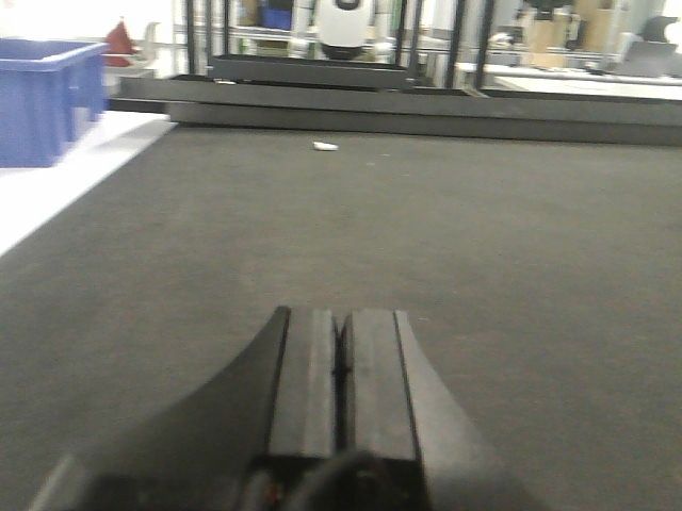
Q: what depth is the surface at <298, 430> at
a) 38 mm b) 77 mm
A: b
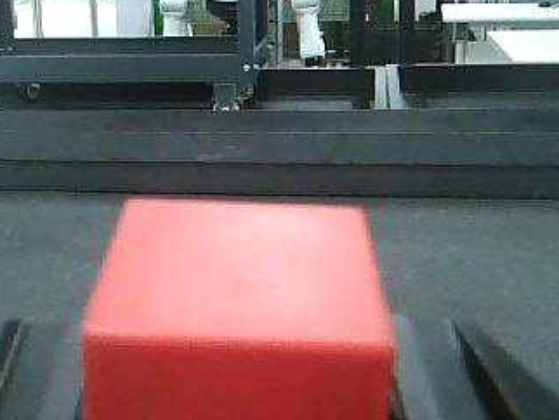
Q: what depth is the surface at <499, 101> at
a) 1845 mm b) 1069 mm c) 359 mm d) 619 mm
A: a
